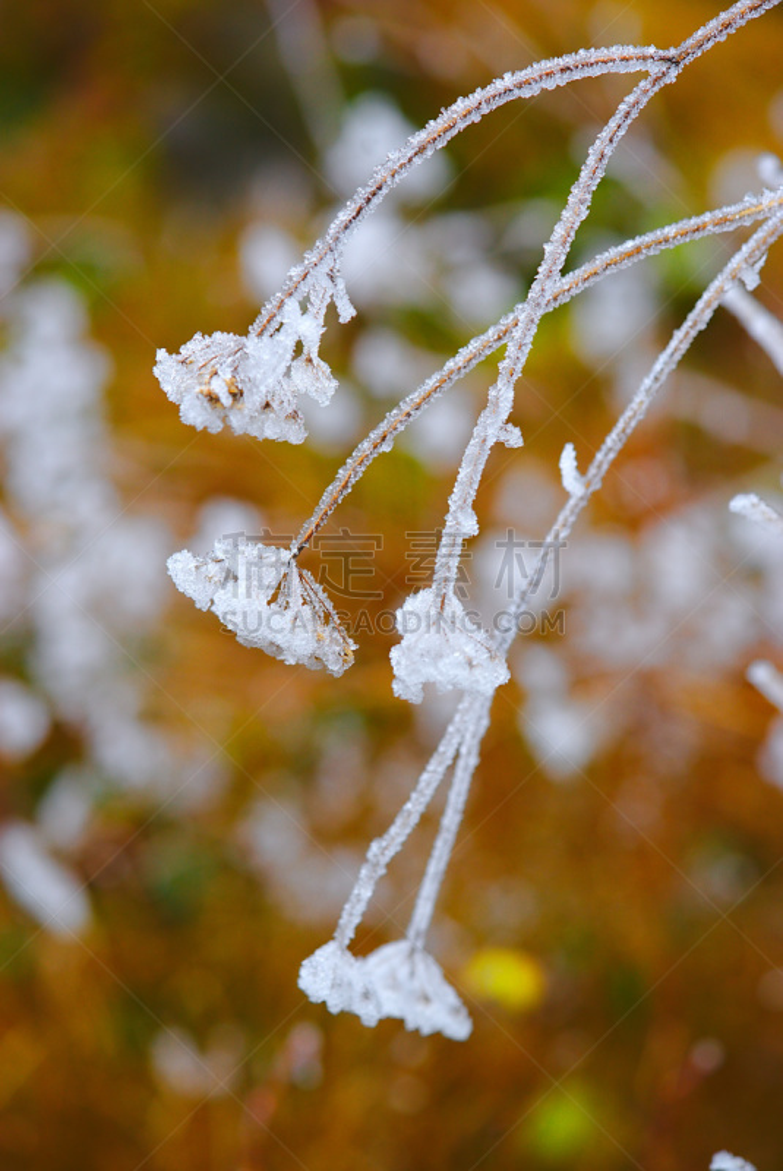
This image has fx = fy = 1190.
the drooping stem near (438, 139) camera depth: 8.0 cm.
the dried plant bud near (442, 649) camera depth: 8.7 cm.
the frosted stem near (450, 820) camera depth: 9.8 cm.
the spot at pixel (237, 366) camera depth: 8.3 cm.
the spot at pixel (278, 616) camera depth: 8.9 cm.
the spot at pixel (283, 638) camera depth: 8.8 cm.
